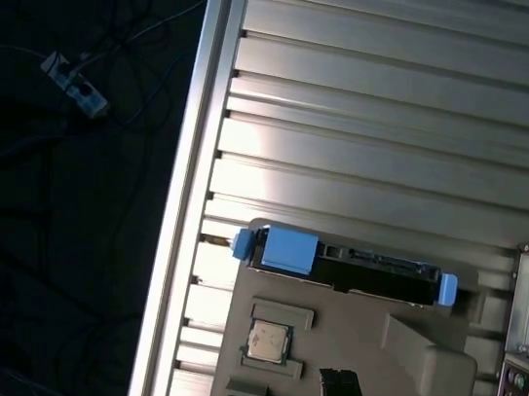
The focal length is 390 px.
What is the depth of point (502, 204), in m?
0.366
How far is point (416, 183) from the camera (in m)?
0.365
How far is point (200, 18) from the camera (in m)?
1.203
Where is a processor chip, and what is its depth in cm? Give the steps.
Position in the image: (267, 344)
Opposite edges: (248, 337), (286, 345)
Span in the image = sqrt((286 - 248)**2 + (345 - 337)**2) = 39 px
Real span ~ 3.4 cm
Distance = focal length * real span / span in the image = 390 * 3.4 / 39 = 34.0 cm
